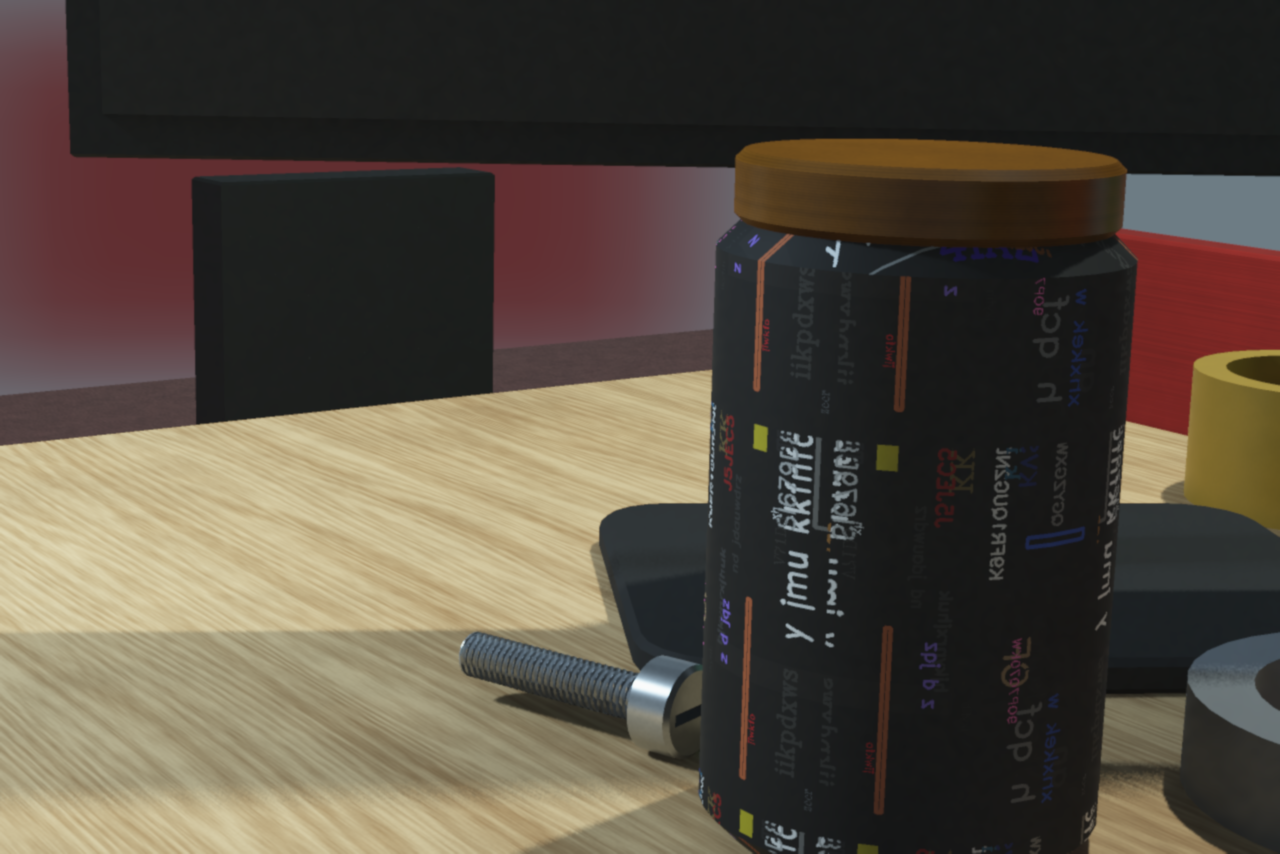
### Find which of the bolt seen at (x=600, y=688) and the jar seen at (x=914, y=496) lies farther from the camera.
bolt

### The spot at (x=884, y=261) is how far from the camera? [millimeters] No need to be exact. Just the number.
400

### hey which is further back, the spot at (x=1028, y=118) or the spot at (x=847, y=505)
spot at (x=1028, y=118)

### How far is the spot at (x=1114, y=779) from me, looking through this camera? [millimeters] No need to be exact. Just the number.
493

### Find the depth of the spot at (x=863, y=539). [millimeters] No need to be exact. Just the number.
409

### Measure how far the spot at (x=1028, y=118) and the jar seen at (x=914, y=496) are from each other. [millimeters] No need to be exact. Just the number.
226

